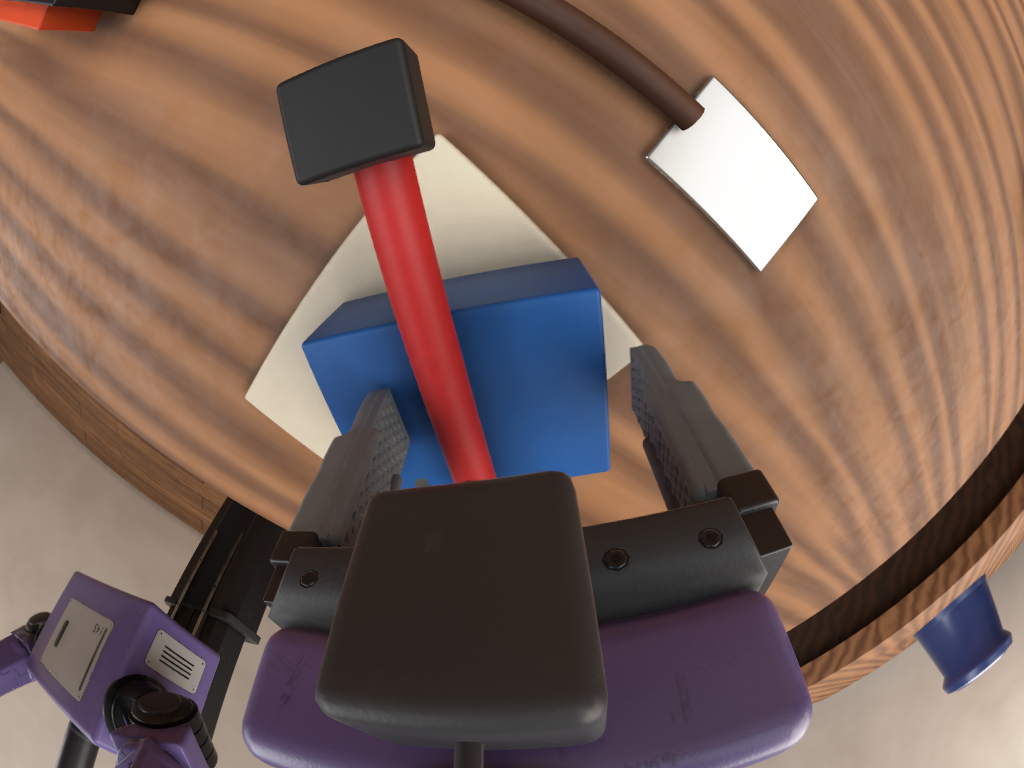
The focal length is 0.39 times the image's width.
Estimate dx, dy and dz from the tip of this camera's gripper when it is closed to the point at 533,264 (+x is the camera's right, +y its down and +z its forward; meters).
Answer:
(0.010, -0.060, 0.019)

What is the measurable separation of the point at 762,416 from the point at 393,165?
26.3 cm

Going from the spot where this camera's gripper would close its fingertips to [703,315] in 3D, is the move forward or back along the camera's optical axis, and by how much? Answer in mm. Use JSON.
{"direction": "forward", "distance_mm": 43}

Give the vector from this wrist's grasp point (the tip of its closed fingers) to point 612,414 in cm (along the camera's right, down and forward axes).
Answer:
(6.0, 1.3, 7.7)

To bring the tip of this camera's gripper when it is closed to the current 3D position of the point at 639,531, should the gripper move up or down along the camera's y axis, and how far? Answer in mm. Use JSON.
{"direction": "down", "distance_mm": 22}

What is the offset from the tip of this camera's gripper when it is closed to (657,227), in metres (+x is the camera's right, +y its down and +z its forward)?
(0.071, -0.082, 0.019)

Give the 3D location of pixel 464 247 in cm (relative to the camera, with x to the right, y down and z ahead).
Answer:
(-2.2, -6.3, 17.6)

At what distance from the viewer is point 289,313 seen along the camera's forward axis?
0.20 metres

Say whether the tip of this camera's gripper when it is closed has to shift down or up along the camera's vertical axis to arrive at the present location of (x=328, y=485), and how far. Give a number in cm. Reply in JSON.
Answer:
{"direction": "down", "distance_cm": 2.5}

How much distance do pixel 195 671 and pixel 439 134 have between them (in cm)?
72.0

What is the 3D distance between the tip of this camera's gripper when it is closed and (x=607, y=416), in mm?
42

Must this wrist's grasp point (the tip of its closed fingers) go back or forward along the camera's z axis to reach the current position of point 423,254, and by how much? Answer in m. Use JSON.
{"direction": "back", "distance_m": 0.048}

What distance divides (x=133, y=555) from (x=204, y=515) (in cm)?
55.6

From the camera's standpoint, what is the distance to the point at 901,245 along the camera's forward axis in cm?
16.7

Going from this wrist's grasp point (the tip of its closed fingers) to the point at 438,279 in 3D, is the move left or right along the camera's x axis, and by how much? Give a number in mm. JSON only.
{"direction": "left", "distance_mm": 23}

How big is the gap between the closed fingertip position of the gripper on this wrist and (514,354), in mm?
19

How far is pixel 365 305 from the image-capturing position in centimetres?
17.2

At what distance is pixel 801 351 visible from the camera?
0.693 ft

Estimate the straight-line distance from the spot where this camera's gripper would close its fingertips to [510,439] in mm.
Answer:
22

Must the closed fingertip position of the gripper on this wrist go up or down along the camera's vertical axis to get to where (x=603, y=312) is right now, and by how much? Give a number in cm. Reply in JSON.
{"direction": "up", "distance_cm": 4.1}
